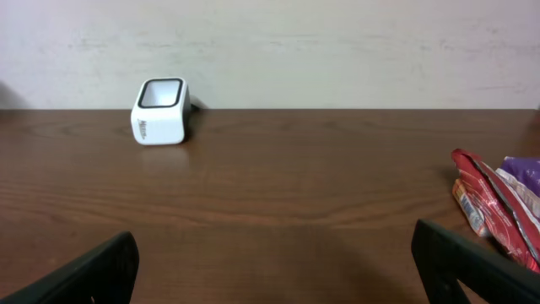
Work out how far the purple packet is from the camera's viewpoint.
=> The purple packet has a depth from the camera of 12.8 in.
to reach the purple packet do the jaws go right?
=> yes
